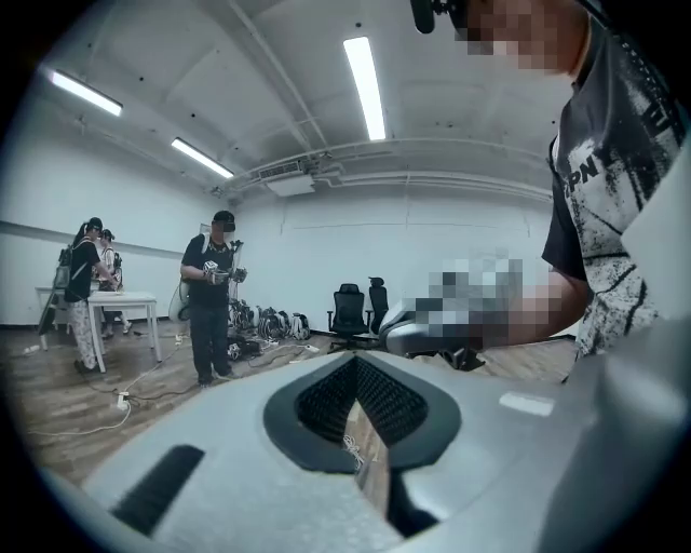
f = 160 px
the point at [462, 181] camera range (feet): 7.1
camera-to-point at [416, 265] distance (feet): 8.9
the point at [358, 215] distance from the point at [305, 138] (feet): 5.5
